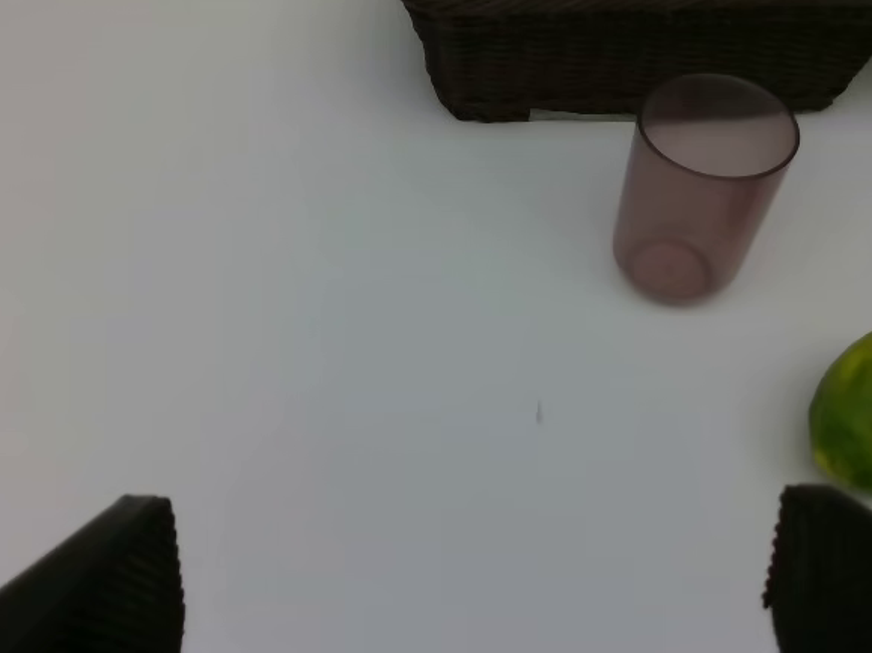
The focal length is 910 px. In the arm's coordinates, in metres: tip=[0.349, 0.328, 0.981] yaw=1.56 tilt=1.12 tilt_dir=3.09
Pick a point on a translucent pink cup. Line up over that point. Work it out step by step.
Translucent pink cup: pixel (701, 187)
Going straight down, the gripper lands: below the image
Error right in the image: about 0.113 m
Error up in the image: about 0.218 m
Image right, in the arm's axes = (cos(yaw), sin(yaw)) = (cos(1.56), sin(1.56)) = (0.011, 1.000)
Image up, in the arm's axes = (-sin(yaw), cos(yaw)) = (-1.000, 0.011)
Move = error right * image right + error up * image up = 0.113 * (0.011, 1.000) + 0.218 * (-1.000, 0.011) = (-0.217, 0.115) m
New position = tip + move = (0.349, 0.328) + (-0.217, 0.115) = (0.132, 0.443) m
Distance to move = sqrt((-0.217)^2 + 0.115^2) = 0.246 m
Already lined up (within 0.02 m)? 0.246 >= 0.02, so no
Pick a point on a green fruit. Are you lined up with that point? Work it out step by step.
Green fruit: pixel (871, 410)
Going straight down, the gripper lands: below the image
Error right in the image: about 0.172 m
Error up in the image: about 0.135 m
Image right, in the arm's axes = (cos(yaw), sin(yaw)) = (cos(1.56), sin(1.56)) = (0.011, 1.000)
Image up, in the arm's axes = (-sin(yaw), cos(yaw)) = (-1.000, 0.011)
Move = error right * image right + error up * image up = 0.172 * (0.011, 1.000) + 0.135 * (-1.000, 0.011) = (-0.133, 0.173) m
New position = tip + move = (0.349, 0.328) + (-0.133, 0.173) = (0.216, 0.501) m
Distance to move = sqrt((-0.133)^2 + 0.173^2) = 0.218 m
Lined up (within 0.02 m)? 0.218 >= 0.02, so no
